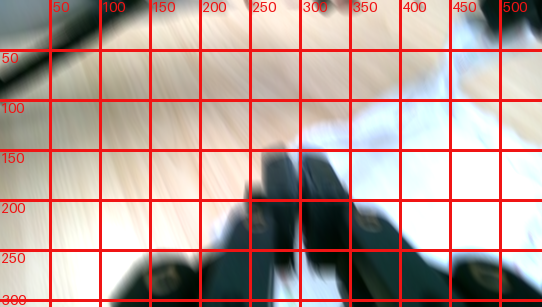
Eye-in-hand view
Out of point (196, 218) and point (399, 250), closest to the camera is point (399, 250).
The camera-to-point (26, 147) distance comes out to 211 mm.
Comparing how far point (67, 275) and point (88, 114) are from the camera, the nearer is point (67, 275).
